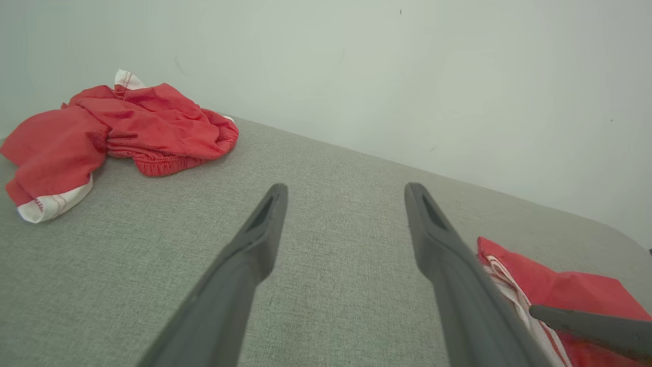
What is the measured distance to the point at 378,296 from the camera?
0.235 metres

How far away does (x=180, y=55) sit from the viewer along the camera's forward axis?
0.595 m

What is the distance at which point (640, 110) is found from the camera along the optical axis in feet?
1.965

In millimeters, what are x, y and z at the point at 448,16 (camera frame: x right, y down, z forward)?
(241, -327, 539)

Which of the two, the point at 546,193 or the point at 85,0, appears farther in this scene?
the point at 546,193

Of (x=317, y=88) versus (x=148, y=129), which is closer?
(x=148, y=129)

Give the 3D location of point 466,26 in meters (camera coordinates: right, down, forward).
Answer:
(0.278, -0.311, 0.545)

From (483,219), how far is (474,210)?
21 mm

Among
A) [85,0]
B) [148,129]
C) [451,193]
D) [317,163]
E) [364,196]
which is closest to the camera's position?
[148,129]

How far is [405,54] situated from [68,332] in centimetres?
62.2

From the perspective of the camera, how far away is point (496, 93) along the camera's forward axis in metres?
0.599

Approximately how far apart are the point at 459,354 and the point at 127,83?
0.484m

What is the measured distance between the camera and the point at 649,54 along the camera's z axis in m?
0.545

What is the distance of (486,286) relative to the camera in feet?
0.208

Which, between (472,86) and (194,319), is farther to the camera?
(472,86)

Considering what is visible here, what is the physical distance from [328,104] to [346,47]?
0.395ft

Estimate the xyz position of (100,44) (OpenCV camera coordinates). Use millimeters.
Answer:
(-458, -283, 592)

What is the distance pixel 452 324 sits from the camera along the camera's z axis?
0.066m

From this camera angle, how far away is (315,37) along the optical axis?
0.569 meters

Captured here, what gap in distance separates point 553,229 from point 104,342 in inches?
21.89

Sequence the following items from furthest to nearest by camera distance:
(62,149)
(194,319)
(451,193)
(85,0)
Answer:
(85,0) > (451,193) > (62,149) > (194,319)

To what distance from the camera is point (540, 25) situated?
53.7 cm

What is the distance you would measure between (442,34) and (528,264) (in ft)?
1.561
